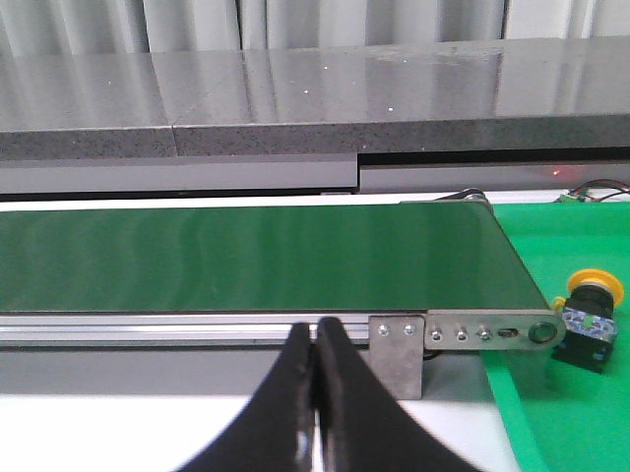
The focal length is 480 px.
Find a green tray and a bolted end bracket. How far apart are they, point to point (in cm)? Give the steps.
Green tray: pixel (565, 412), depth ~ 30.7 cm
Bolted end bracket: pixel (397, 336), depth ~ 30.1 cm
Gap across the image ~ 11.7 cm
Depth gap = 30.7 - 30.1 = 0.6 cm
Straight-line distance = sqrt(gap across the image**2 + depth gap**2) = sqrt(11.7**2 + 0.6**2) = 11.7 cm
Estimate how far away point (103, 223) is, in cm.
41.9
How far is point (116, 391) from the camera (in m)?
0.34
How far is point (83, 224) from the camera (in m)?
0.42
